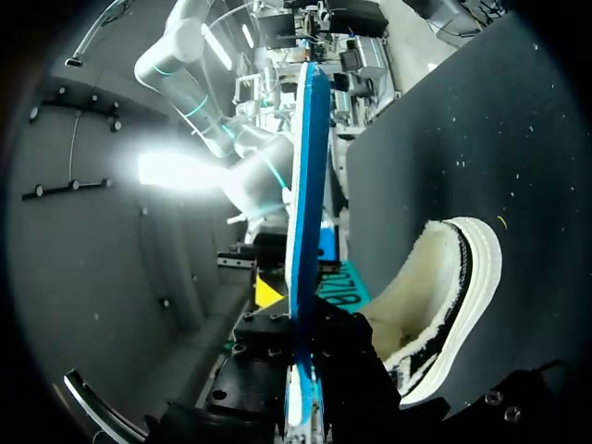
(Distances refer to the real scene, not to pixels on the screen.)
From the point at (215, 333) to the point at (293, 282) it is 390 cm.
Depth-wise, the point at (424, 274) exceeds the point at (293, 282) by 6 cm.
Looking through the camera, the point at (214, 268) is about 394 cm away.
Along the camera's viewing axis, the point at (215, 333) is 303 cm out.
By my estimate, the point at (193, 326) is 300 cm from the camera.
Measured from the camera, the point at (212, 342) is 286 cm away.
